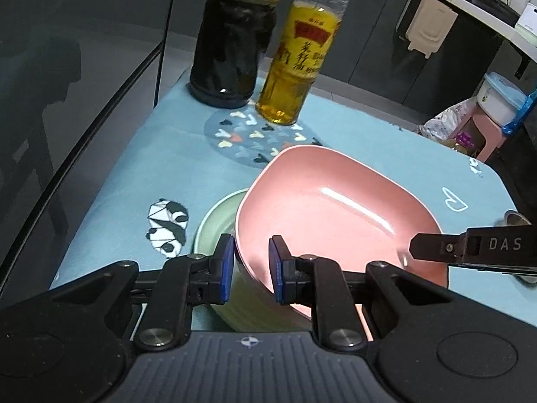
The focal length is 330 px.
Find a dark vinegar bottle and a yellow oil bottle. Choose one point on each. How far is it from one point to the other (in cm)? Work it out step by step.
Dark vinegar bottle: pixel (237, 24), depth: about 29.6 cm
Yellow oil bottle: pixel (299, 59), depth: about 31.1 cm
Gap in the image plane: about 7.0 cm
Depth gap = 31.1 - 29.6 = 1.5 cm
Distance = sqrt(gap in the image plane^2 + depth gap^2) = sqrt(7.0^2 + 1.5^2) = 7.2 cm
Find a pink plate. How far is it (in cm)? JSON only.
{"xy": [332, 219], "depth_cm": 20.6}
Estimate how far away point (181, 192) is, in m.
0.260
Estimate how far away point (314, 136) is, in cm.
37.0
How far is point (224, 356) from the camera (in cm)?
5.5
